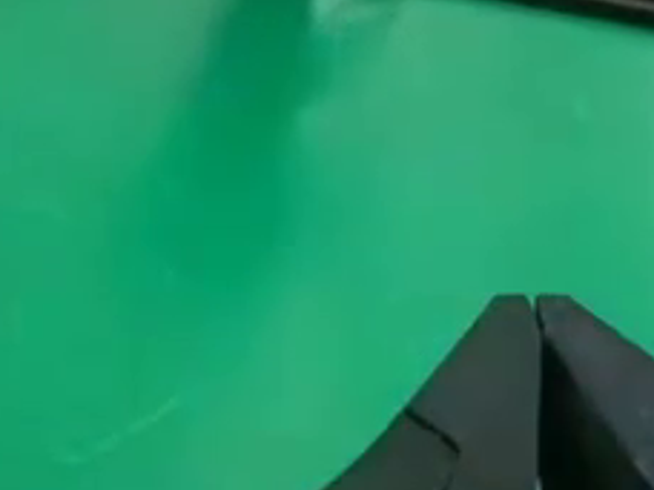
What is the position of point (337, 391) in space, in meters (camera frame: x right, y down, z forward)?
(0.004, 0.047, 0.313)

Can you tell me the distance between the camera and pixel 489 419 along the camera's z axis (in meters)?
0.07

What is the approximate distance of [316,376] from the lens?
0.32 m

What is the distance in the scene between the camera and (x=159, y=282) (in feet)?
1.13

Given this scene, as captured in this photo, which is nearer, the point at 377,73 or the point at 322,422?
the point at 322,422

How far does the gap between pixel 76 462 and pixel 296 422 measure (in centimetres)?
6.5

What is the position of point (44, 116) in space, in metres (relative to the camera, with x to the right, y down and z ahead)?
(-0.123, -0.058, 0.426)

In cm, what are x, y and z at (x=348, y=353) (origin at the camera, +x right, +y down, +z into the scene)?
(0.9, 3.7, 32.9)

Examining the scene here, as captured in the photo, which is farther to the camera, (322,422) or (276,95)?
(276,95)

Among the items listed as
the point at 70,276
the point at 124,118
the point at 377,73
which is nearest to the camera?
the point at 70,276

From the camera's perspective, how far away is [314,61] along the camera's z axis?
52.8 centimetres

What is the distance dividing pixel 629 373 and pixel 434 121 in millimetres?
419

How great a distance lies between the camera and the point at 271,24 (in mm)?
561

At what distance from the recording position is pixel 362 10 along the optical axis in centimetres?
61.6

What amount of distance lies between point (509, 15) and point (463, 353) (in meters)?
0.61

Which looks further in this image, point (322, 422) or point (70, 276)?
point (70, 276)

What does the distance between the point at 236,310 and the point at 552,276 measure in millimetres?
137

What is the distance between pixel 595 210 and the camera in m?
0.44

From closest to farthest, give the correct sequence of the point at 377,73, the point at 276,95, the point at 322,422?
the point at 322,422, the point at 276,95, the point at 377,73

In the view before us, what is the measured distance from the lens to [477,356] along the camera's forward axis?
0.285 feet

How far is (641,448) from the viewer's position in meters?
0.07

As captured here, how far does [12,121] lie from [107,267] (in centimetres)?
10.9

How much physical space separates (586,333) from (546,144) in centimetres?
41.6
